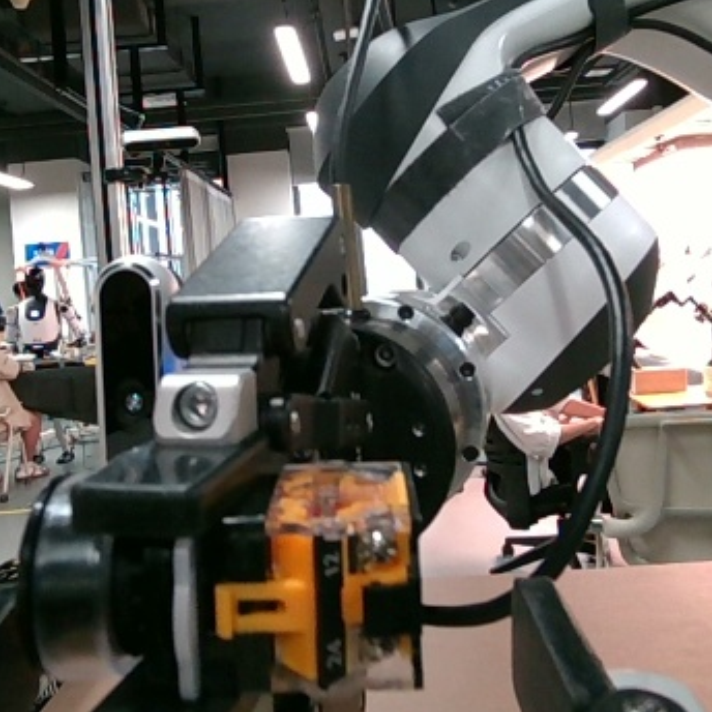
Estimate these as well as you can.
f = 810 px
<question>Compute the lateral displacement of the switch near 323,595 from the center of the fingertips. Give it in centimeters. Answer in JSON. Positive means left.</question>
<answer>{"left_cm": -0.9}</answer>
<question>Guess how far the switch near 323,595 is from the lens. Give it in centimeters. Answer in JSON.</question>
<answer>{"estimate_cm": 12.8}</answer>
